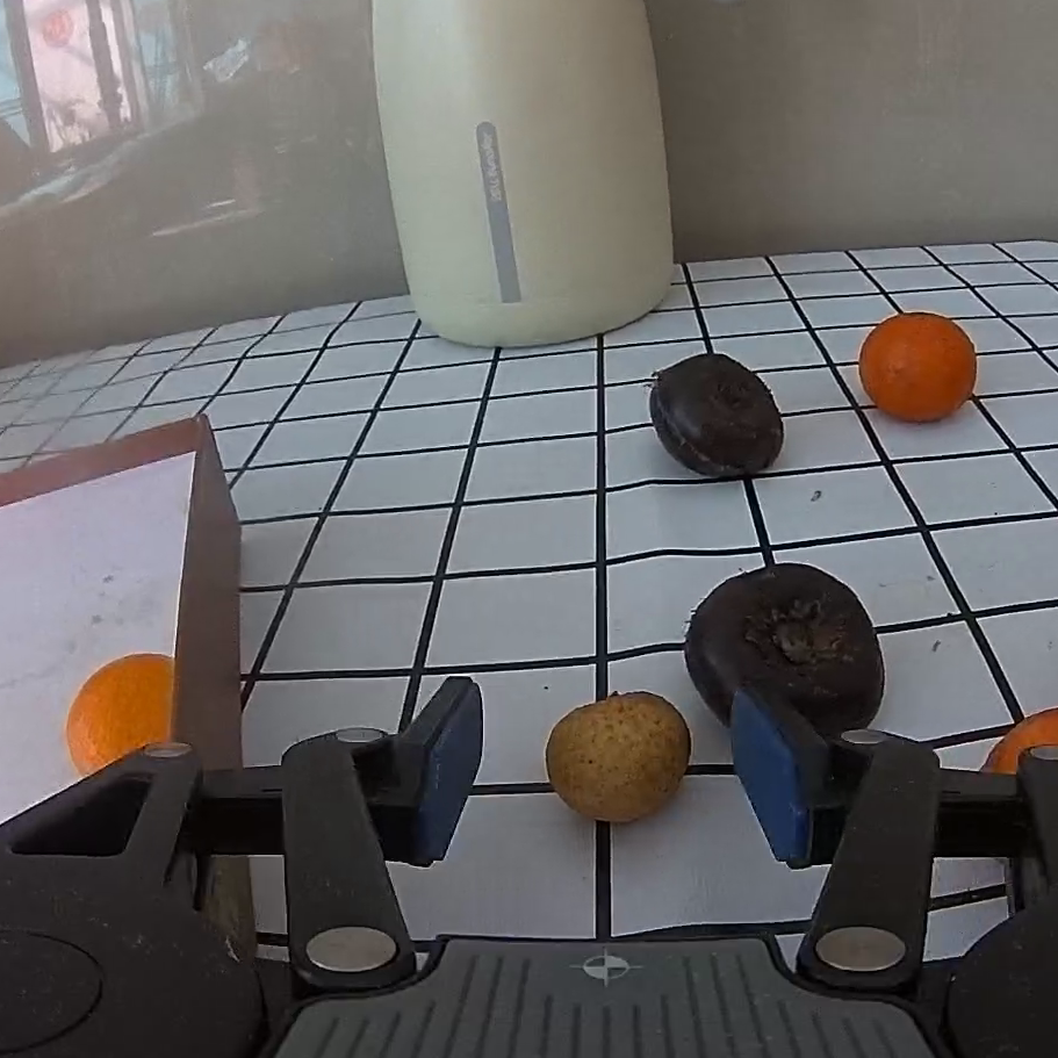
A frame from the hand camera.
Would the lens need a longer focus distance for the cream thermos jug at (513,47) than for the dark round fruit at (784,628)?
yes
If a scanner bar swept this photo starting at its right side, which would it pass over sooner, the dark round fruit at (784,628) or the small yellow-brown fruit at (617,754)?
the dark round fruit
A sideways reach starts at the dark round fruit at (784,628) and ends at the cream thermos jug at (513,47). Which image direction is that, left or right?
left
